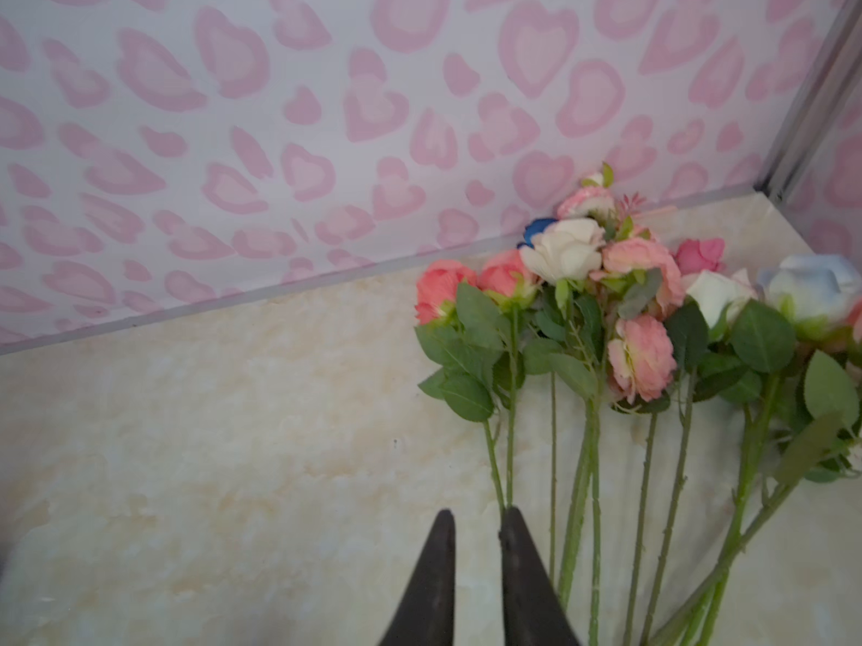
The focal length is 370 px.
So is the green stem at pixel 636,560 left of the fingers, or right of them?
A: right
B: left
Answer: A
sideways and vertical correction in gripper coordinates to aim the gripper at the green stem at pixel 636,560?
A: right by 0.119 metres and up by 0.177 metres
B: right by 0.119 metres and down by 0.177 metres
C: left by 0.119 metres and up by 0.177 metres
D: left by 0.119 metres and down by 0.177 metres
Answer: B
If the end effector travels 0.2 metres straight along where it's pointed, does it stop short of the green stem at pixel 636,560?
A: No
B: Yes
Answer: A
